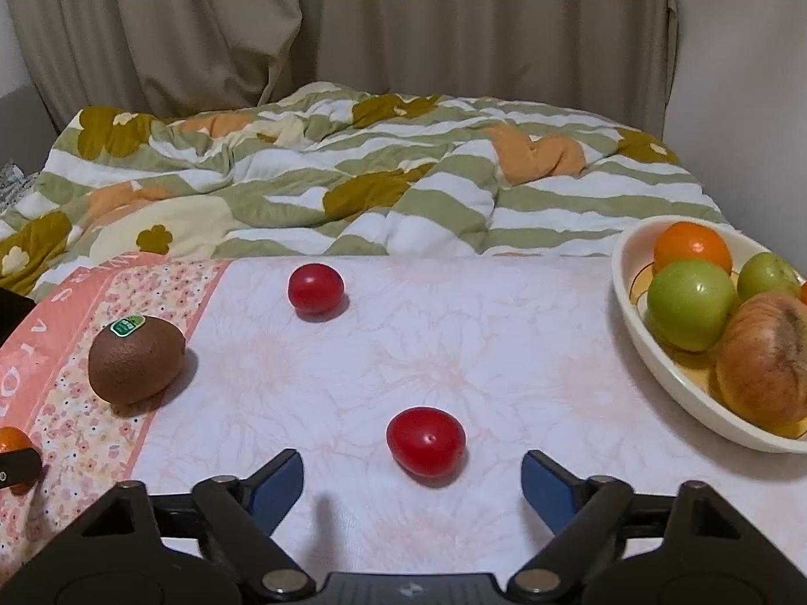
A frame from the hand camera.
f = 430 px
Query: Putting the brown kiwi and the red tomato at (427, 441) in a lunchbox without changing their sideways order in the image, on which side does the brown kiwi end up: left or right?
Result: left
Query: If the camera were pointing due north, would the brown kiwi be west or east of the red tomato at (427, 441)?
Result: west
